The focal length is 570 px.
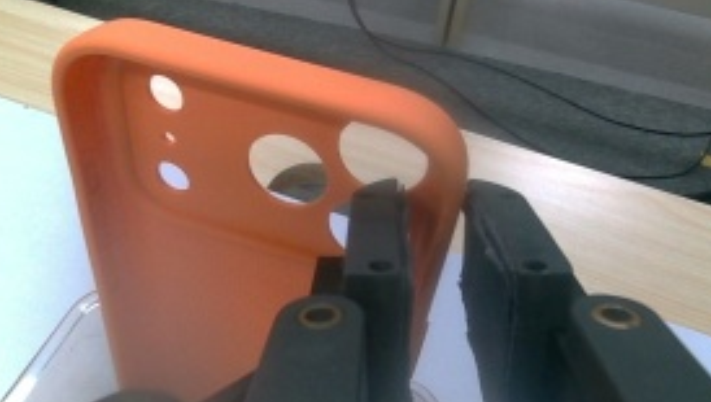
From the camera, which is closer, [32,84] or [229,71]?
[229,71]

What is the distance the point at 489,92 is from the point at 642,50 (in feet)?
1.46

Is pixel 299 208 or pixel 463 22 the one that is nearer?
pixel 299 208

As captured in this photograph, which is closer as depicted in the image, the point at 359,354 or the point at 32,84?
the point at 359,354

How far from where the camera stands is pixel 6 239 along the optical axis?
247 millimetres

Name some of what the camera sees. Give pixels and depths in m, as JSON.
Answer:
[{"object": "orange phone case", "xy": [224, 271], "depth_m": 0.115}]

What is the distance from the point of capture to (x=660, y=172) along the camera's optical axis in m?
1.33

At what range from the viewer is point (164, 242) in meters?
0.11

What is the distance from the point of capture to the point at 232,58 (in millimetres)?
79

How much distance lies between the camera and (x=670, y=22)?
1.46 meters

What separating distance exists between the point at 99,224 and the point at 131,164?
0.041ft

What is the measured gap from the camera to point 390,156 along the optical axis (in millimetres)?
314

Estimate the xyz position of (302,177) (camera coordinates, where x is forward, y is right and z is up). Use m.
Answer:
(0.301, -0.028, 0.013)

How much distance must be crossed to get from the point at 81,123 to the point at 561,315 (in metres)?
0.08

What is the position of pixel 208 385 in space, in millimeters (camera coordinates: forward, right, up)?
(153, -39, -49)

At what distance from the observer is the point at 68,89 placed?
0.09 meters

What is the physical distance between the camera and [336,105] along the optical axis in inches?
2.98

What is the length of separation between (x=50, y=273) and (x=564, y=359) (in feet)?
0.74
